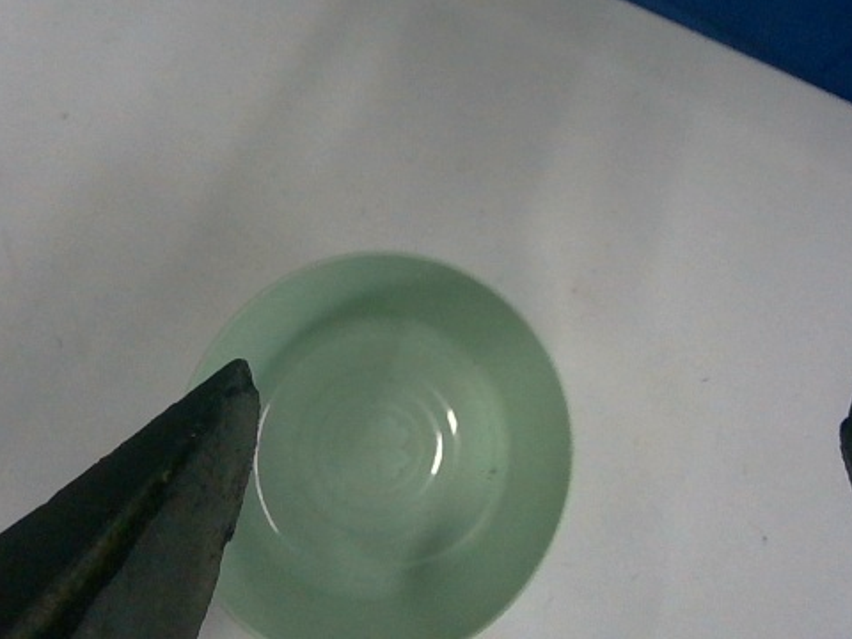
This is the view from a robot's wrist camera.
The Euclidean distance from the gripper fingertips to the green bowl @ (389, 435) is 16 centimeters.
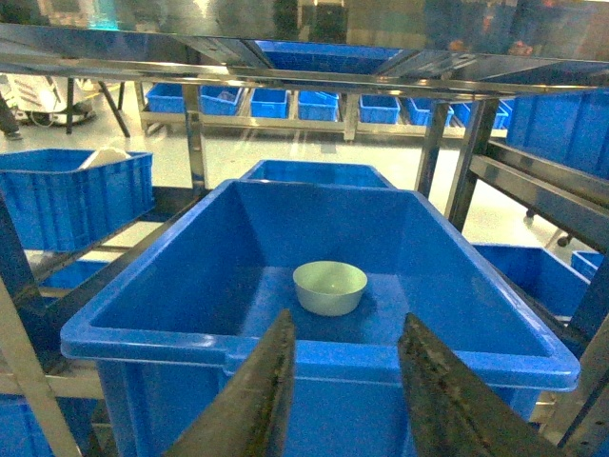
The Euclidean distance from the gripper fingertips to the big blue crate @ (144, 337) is 19 centimeters.
